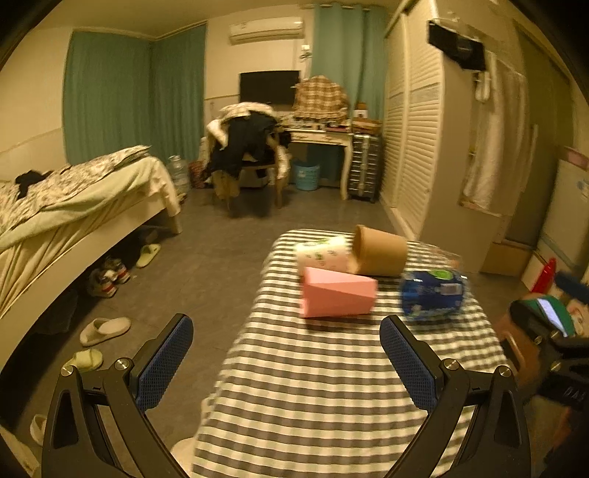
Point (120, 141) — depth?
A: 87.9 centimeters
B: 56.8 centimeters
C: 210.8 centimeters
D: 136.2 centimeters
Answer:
C
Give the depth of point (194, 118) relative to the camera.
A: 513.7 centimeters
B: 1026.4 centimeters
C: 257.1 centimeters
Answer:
C
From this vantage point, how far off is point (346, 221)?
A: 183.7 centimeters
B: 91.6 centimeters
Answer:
A
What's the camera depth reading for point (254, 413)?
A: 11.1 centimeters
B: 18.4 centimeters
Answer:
B
